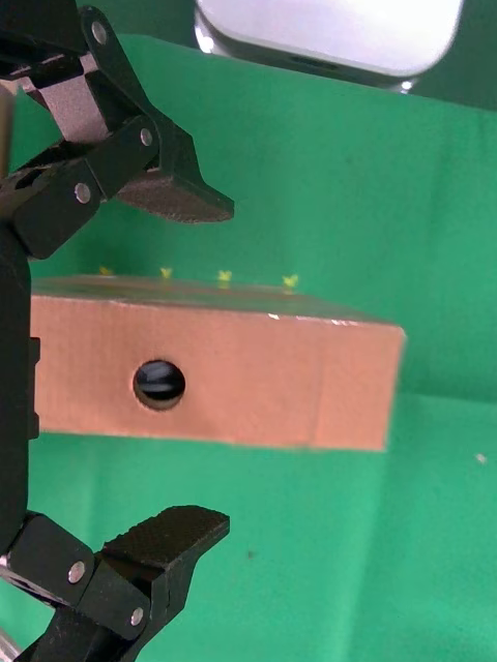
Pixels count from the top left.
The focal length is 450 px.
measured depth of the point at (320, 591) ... 40.5 cm
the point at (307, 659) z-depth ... 40.8 cm
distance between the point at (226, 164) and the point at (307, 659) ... 44.8 cm
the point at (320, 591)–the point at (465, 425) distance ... 20.0 cm
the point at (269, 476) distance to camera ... 39.5 cm
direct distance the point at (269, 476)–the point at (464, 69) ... 39.4 cm
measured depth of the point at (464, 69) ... 39.6 cm
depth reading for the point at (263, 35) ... 36.3 cm
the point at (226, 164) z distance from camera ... 37.7 cm
